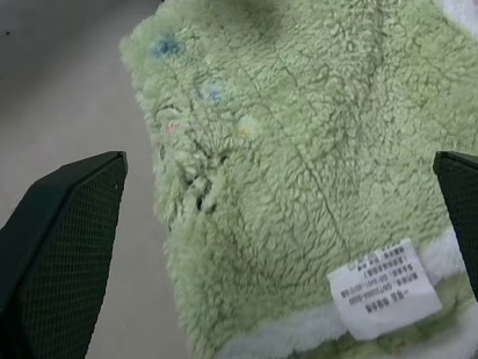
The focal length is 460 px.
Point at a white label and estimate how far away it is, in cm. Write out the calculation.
Location: (383, 286)
Edge pixels: (338, 312), (425, 273)
Span in pixels = sqrt((425 - 338)^2 + (312 - 273)^2) = 95 px
Actual span ≈ 2.3 cm
Distance from the camera = focal length * actual span / span in pixels = 460 * 2.3 / 95 = 11.1 cm
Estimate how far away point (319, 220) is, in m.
0.13
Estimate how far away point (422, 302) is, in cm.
11.0
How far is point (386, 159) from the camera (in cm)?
13.8
